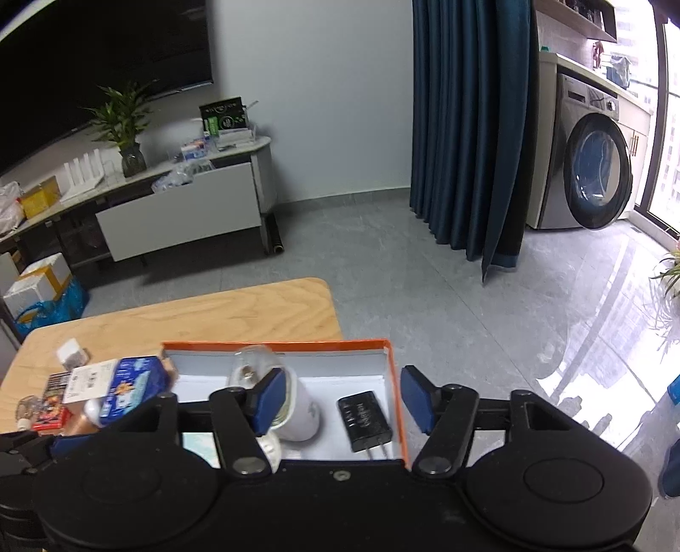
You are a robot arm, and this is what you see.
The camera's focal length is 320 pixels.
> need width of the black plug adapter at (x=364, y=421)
approx. 3.3 centimeters
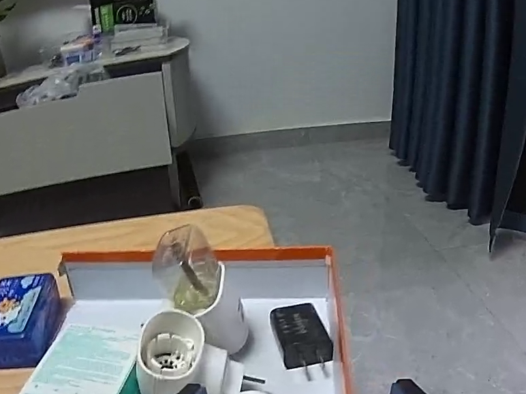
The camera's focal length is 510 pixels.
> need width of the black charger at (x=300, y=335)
approx. 3.5 centimeters
